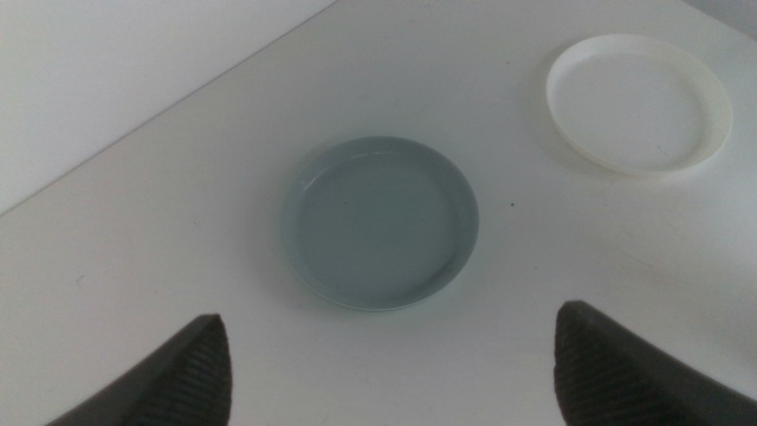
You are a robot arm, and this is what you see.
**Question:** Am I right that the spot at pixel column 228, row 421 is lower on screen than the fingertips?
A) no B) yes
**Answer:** B

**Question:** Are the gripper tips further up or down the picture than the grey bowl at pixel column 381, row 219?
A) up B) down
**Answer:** B

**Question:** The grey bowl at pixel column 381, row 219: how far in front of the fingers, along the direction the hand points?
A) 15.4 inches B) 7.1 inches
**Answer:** A

